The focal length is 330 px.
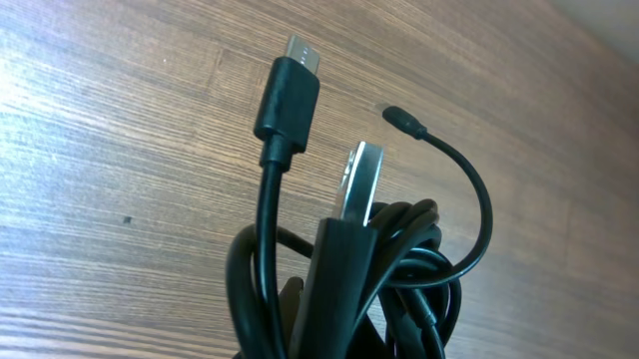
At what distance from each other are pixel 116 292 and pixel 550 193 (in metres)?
0.492

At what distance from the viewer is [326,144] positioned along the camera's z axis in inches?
11.72

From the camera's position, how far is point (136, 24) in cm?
24.4

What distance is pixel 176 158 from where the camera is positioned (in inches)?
9.62

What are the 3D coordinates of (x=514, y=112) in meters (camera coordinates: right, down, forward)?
(0.250, -0.088, 0.412)

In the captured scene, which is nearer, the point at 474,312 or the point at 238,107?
the point at 238,107

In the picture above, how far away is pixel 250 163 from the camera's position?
267mm

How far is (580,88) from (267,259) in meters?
0.593

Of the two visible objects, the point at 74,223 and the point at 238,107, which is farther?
the point at 238,107

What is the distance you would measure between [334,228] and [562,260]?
47.4 cm

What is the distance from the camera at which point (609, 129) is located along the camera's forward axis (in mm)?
501

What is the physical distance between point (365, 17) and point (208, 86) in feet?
0.595

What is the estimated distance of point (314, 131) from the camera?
294 millimetres

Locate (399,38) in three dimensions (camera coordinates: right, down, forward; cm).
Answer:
(8.6, -15.4, 34.9)

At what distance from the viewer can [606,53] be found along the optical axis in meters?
0.523

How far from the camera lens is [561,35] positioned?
0.477 m

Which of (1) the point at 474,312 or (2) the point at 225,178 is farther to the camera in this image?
(1) the point at 474,312

